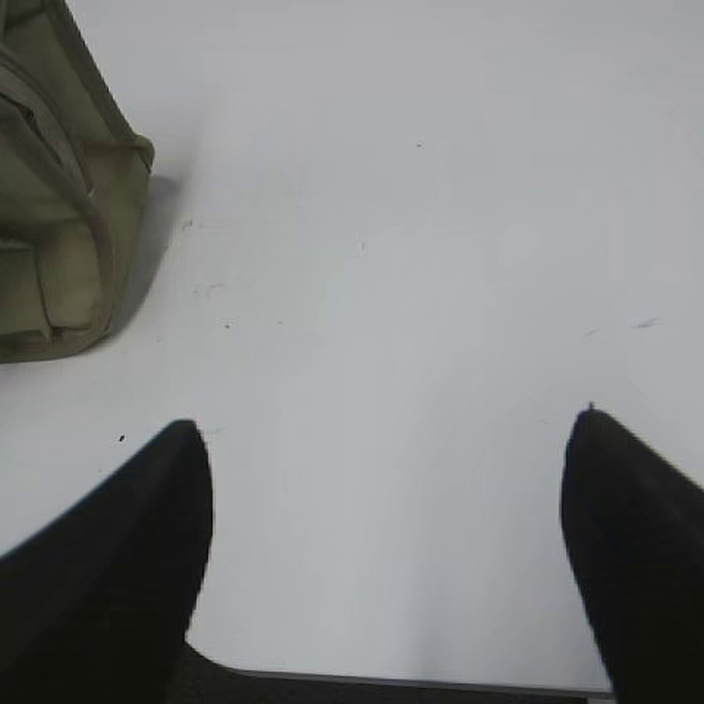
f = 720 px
> Figure out the distance from the fingertips to the bag at (25, 220). (Unit: inches) Return JSON.
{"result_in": 13.4}
